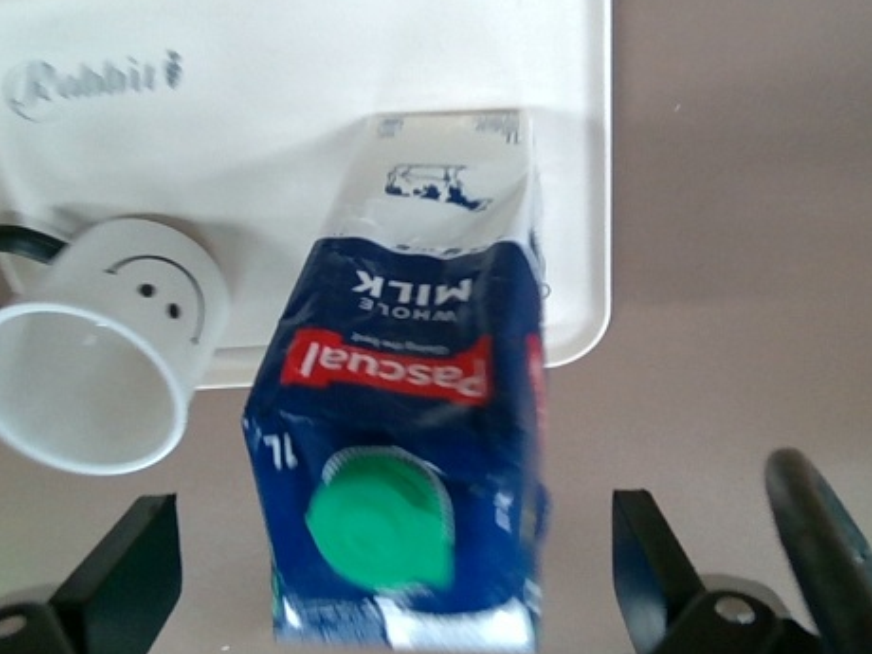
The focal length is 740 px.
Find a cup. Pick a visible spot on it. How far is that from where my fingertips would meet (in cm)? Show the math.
Where the fingertips would meet: at (396, 503), depth ≈ 16.4 cm
Cup: at (84, 370), depth ≈ 36.1 cm
Forward = object depth − fingertip depth = 36.1 − 16.4 = 19.7 cm
Right of the fingertips ≈ -16.8 cm
Down from the fingertips ≈ 0.7 cm
Straight-line distance = √(forward² + right² + down²) = √(19.7² + (-16.8)² + 0.7²) = 25.9 cm
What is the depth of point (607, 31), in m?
0.314
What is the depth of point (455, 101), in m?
0.333
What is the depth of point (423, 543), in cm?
15.0
